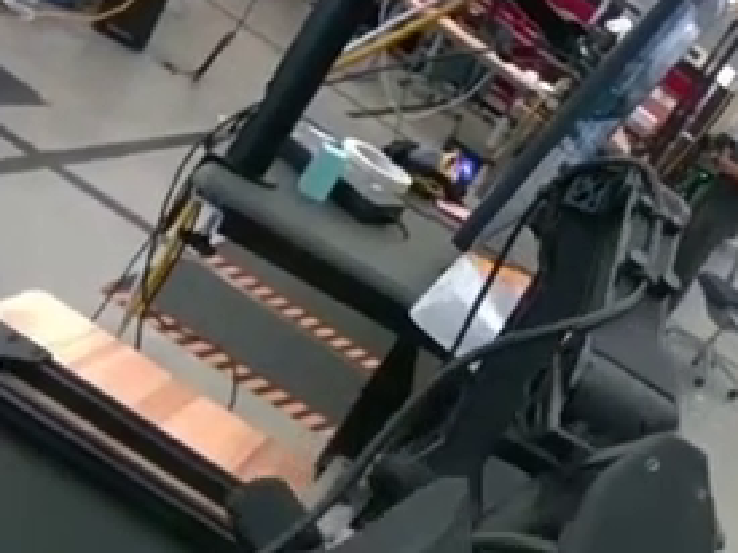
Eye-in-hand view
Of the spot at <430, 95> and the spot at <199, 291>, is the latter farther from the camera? Nope.
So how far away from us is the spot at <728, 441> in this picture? About 4.06 m.
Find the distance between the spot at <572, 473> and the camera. About 0.36 m.
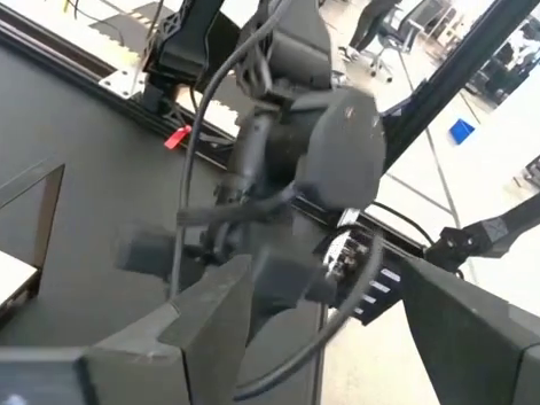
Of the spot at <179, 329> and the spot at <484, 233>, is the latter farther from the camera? Yep.
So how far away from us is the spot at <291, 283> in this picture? About 0.25 m.
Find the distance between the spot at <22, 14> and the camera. About 0.63 m.
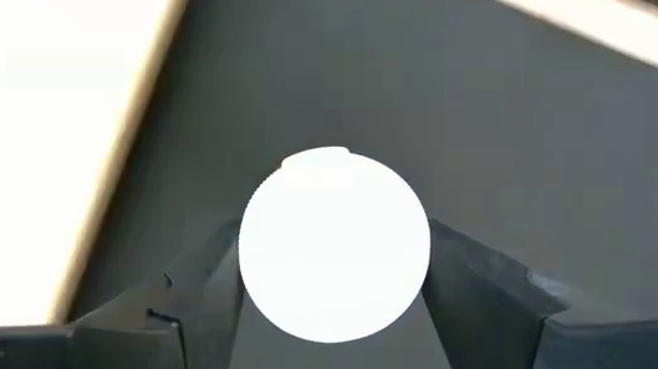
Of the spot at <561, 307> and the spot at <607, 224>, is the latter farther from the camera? Yep.
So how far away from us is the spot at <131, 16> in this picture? About 0.16 m.
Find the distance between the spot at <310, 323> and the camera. About 0.09 m.
